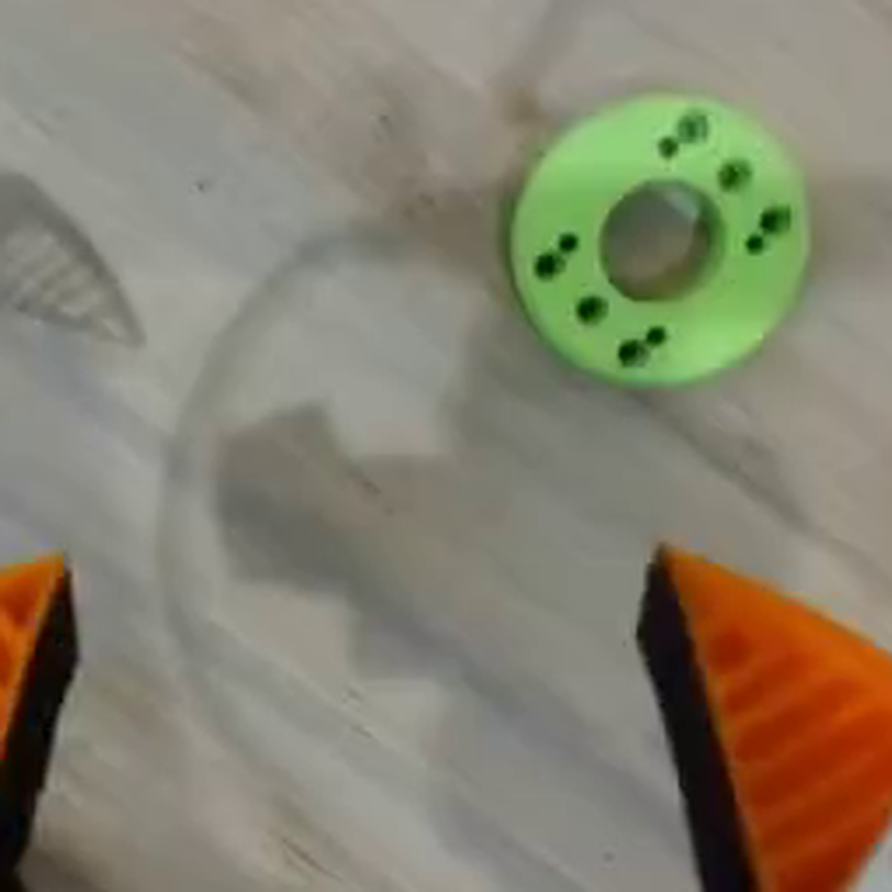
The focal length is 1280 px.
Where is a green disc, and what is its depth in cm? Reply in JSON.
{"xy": [669, 148], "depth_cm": 39.0}
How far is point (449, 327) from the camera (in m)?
0.42
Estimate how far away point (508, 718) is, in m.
0.45
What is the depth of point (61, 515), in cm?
44.4
